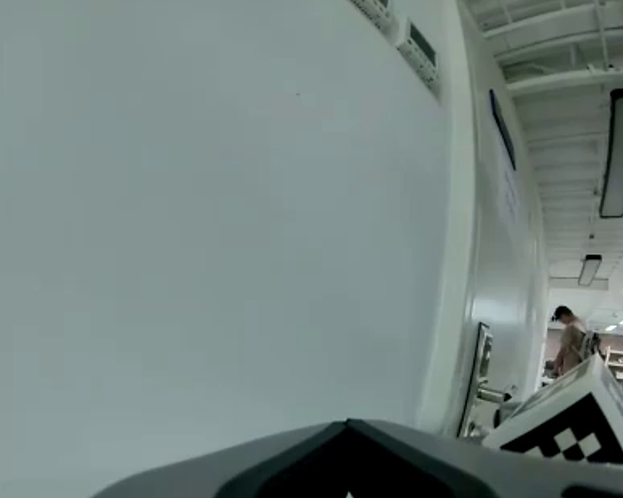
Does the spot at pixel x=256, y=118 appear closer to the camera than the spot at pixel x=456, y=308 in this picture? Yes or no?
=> Yes.
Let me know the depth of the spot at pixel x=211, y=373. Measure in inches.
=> 5 inches.
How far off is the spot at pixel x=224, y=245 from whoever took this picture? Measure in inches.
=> 5 inches.
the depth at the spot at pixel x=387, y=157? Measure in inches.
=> 9 inches.
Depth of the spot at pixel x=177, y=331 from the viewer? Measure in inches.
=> 4 inches.
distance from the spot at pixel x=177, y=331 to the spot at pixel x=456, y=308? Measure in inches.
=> 11 inches.
